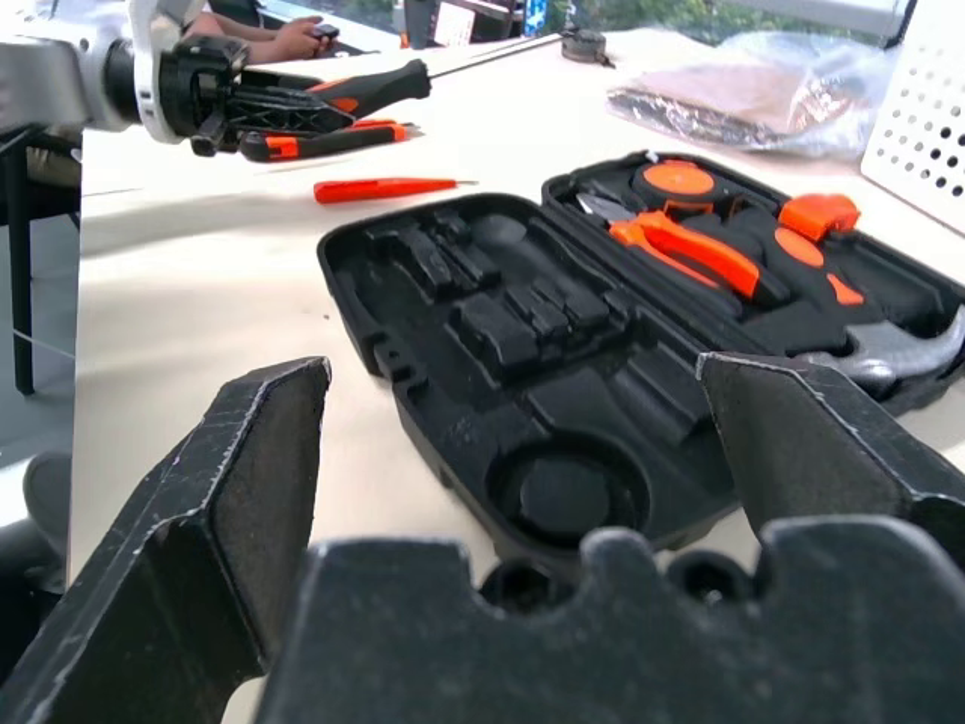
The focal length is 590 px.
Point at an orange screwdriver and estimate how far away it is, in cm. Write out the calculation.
Pixel: (329, 192)
Endpoints: (314, 193), (475, 183)
Size in the image = √((475 − 314)² + (193 − 183)²) = 161 px
True size ≈ 12.3 cm
Distance from the camera = focal length × true size ÷ size in the image = 590 × 12.3 ÷ 161 = 45.1 cm
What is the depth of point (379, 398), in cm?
29.1
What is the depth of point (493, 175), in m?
0.473
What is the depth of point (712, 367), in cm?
9.8
